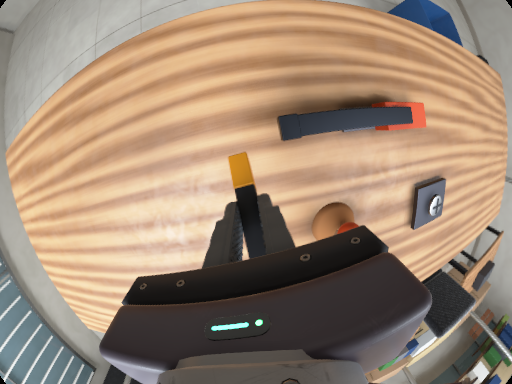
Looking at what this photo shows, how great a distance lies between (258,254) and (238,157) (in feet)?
0.33

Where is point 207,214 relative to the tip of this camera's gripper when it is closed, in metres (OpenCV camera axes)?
(-0.098, 0.031, 0.209)

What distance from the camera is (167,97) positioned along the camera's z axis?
0.32 m

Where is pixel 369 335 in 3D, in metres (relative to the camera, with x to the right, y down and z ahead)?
(0.027, 0.034, 0.030)

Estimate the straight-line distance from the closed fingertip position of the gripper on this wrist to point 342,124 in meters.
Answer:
0.20

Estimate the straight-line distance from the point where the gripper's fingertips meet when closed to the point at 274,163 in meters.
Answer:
0.21

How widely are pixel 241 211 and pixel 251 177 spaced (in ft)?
0.12

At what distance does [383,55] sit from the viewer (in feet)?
1.01

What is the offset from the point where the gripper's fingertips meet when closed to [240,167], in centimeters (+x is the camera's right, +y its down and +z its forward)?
(-1.0, -4.1, 0.6)

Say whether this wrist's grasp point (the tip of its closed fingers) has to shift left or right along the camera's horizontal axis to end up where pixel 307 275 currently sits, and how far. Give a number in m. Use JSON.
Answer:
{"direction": "right", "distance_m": 0.023}

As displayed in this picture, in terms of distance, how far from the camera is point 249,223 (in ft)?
0.55

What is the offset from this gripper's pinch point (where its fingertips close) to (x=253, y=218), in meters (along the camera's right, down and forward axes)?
(0.003, 0.007, -0.015)

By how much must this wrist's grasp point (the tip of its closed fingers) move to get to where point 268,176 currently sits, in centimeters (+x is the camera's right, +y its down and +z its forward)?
(3.1, -4.8, 19.4)

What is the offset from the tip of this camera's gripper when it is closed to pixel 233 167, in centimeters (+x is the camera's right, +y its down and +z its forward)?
(-1.7, -4.2, 0.7)

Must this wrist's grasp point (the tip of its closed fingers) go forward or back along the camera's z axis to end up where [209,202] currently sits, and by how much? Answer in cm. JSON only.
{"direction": "forward", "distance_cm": 20.2}

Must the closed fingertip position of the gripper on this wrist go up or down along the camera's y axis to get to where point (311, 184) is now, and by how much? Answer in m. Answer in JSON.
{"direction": "up", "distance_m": 0.032}

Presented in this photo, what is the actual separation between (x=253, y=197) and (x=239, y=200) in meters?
0.01

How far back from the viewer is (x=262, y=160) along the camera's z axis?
369mm

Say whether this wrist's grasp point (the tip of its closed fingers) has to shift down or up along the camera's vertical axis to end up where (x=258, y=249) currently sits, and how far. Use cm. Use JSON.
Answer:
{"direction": "down", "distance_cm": 3.3}

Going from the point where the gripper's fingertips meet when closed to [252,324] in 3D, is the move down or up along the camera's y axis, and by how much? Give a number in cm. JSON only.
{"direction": "down", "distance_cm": 1.9}
